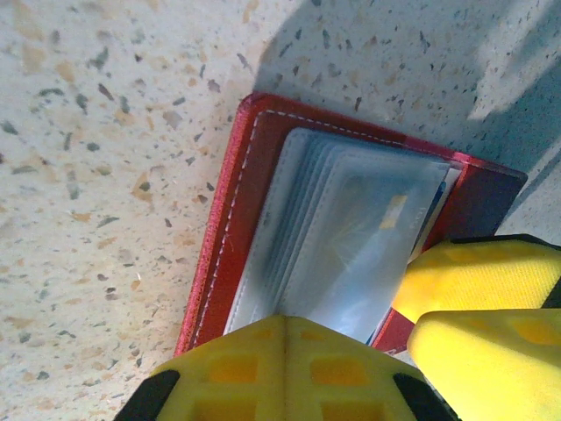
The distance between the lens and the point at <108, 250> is 6.8 cm.
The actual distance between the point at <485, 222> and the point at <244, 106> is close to 15.1 cm.
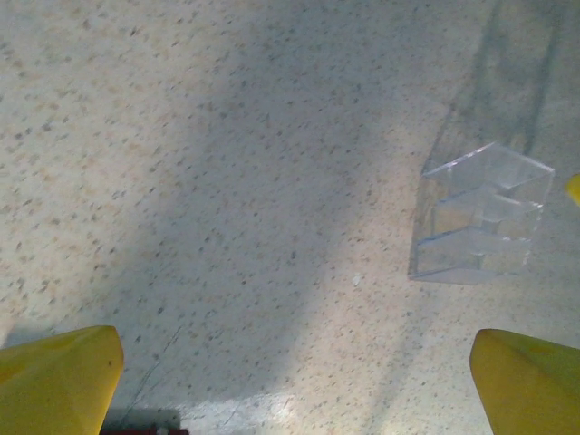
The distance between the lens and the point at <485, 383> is 8.6 cm.
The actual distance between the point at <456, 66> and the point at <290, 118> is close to 20.3 cm.
